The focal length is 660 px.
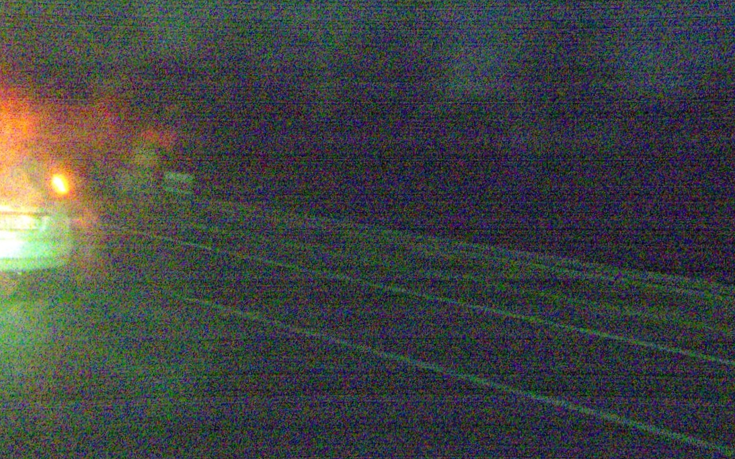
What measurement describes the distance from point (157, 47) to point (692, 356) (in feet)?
100

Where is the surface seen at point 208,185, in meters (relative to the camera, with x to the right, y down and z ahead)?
(-6.70, -1.82, 28.64)

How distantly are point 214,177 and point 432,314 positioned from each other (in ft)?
64.3

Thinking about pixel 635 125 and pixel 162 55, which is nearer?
pixel 635 125

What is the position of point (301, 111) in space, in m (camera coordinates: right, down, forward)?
(-2.67, -4.67, 27.32)

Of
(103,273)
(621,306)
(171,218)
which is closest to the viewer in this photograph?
(103,273)

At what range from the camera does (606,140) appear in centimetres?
1988

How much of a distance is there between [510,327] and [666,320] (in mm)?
4182

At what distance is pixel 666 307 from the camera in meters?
12.1

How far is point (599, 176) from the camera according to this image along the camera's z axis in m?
18.2

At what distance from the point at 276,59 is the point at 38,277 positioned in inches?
959

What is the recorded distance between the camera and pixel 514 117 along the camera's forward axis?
21.5 m

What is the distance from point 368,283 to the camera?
37.0 feet

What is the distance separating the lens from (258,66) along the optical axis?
2885 centimetres

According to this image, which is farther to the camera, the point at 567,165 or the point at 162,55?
the point at 162,55

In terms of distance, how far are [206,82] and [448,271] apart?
57.0ft

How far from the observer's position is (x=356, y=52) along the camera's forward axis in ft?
79.2

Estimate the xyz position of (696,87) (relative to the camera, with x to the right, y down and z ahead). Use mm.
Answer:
(9546, -3967, 18480)

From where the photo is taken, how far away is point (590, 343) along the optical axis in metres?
8.35

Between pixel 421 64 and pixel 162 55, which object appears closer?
pixel 421 64

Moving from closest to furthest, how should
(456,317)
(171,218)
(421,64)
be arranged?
(456,317), (171,218), (421,64)

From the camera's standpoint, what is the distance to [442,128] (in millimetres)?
24993

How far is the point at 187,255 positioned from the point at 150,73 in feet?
71.3
